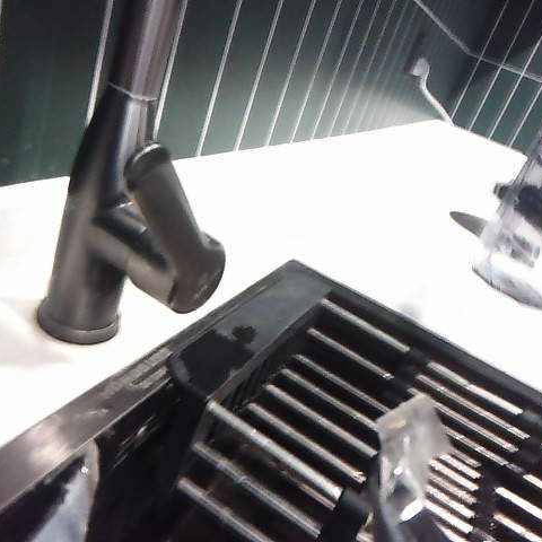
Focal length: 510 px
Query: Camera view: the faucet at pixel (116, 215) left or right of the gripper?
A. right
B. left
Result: B. left
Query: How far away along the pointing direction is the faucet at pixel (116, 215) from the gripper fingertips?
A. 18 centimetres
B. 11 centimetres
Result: A. 18 centimetres
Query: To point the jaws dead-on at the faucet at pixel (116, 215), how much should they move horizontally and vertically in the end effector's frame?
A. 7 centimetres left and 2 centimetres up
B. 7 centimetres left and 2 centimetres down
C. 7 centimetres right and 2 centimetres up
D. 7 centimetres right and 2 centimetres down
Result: B. 7 centimetres left and 2 centimetres down
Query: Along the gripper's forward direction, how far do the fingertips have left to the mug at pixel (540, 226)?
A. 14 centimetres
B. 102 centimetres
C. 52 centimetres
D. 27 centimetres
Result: D. 27 centimetres
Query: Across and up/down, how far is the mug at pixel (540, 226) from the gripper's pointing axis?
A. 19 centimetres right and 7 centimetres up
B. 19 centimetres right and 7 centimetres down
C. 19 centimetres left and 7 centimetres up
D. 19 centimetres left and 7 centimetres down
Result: B. 19 centimetres right and 7 centimetres down
